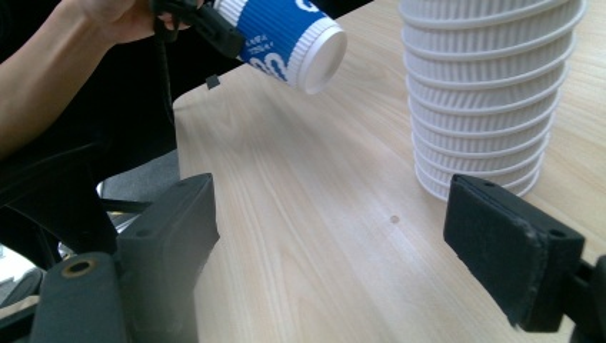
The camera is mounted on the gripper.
Tell me how far into the scene the held cup sits, measured from the camera. Give it in millimetres.
Answer:
Approximately 227 millimetres.
Tell me the distance between the camera and the surface at 485,252. Give it in millimetres.
Answer:
Around 81 millimetres.
